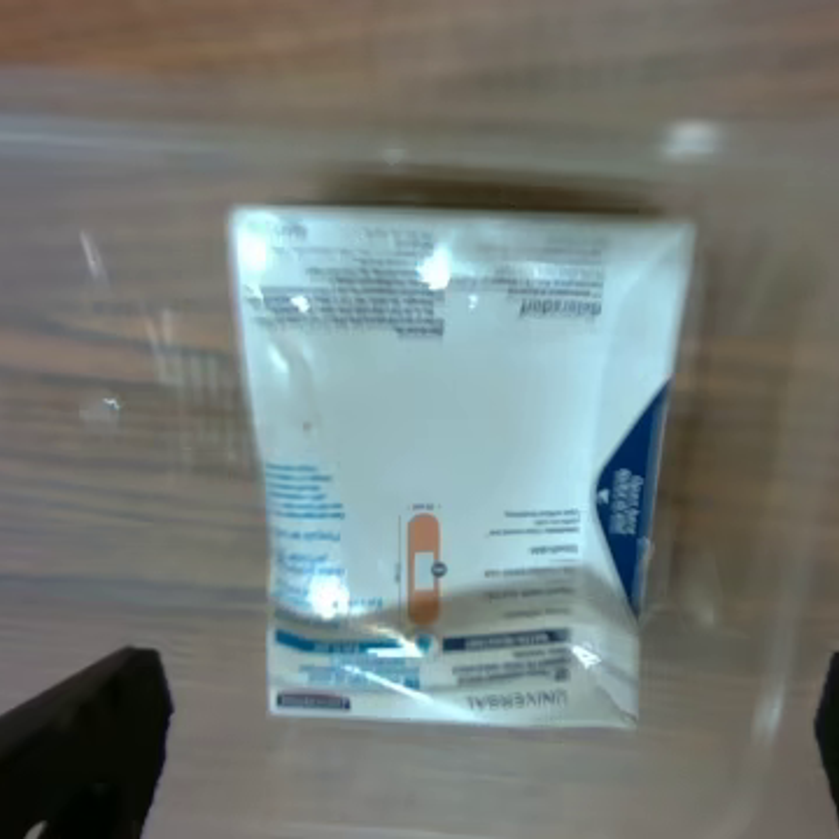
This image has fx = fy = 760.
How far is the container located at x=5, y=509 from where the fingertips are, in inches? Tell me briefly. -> Right now, the container located at x=5, y=509 is 6.6 in from the gripper tips.
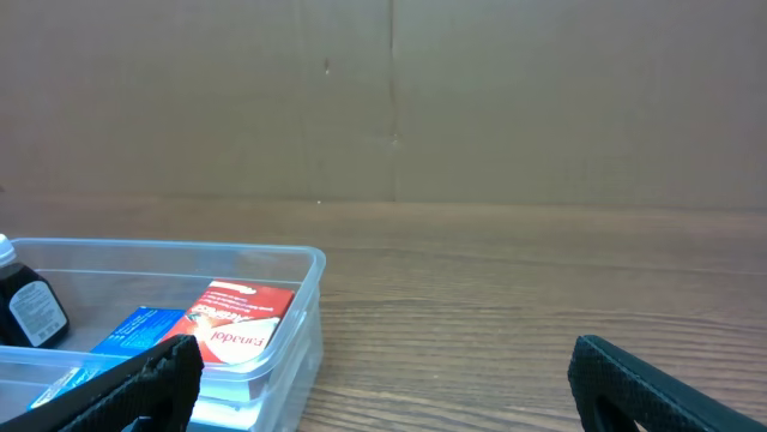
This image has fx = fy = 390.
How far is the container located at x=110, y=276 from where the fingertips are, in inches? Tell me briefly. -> Right now, the container located at x=110, y=276 is 15.2 in from the gripper tips.
